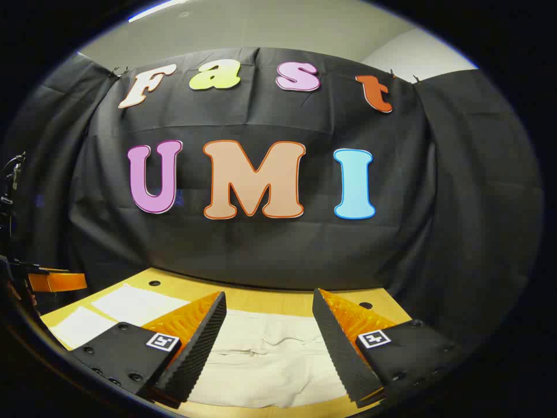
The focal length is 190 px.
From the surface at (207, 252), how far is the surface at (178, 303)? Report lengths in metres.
0.246 m

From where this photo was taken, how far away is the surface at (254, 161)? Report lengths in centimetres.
58.6 cm

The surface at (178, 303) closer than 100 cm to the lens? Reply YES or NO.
YES

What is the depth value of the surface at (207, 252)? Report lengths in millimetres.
639 mm

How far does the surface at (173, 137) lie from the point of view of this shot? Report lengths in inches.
21.9 in

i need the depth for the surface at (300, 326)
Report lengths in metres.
0.427 m

